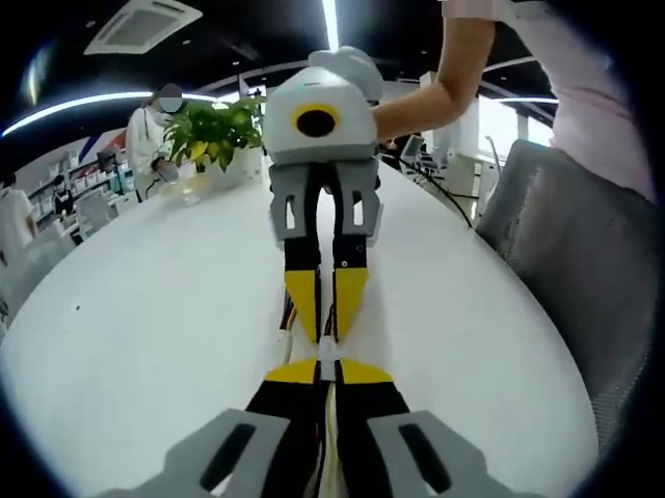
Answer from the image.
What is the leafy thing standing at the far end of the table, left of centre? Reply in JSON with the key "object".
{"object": "potted plant"}

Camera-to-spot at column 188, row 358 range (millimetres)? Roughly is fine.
About 130mm.

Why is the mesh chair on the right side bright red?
The mesh chair on the right is actually grey, not red.

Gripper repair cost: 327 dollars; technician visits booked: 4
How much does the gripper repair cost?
327 dollars

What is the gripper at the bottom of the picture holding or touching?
a small white connector with thin wires

